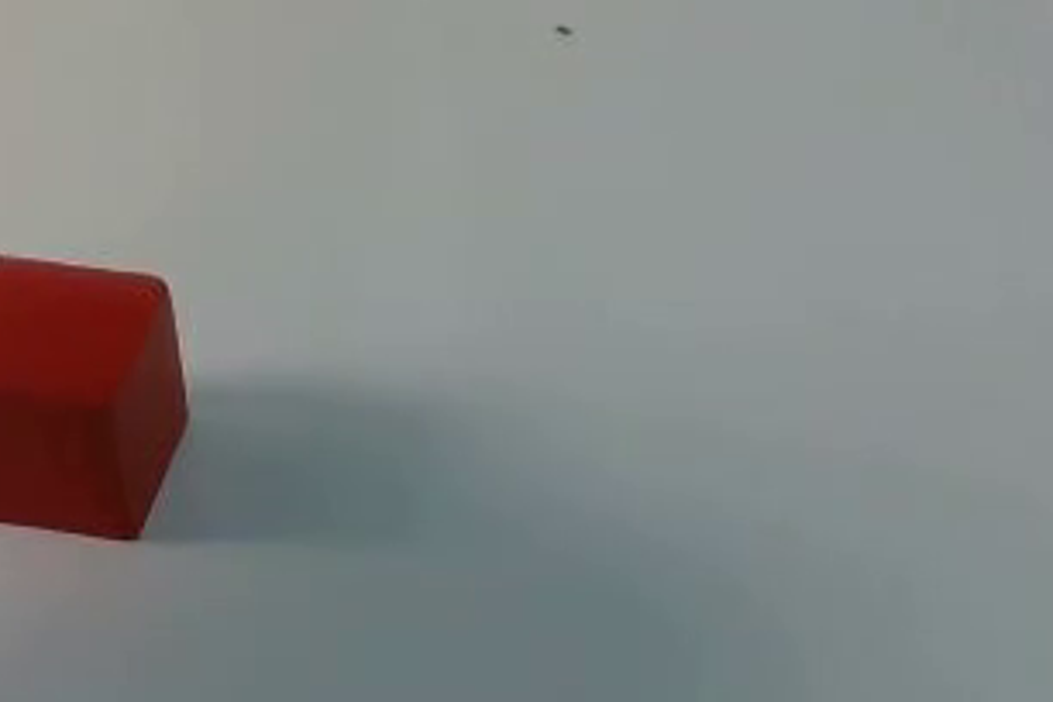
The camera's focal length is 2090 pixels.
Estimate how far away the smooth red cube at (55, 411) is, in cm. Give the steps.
Real size ≈ 6.6 cm
Opposite edges: (40, 524), (76, 265)
Apparent size = √((76 − 40)² + (524 − 265)²) = 261 px
Distance from the camera = focal length × real size ÷ apparent size = 2090 × 6.6 ÷ 261 = 52.9 cm
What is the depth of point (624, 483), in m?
0.539
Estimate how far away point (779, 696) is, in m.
0.491
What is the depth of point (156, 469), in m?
0.541
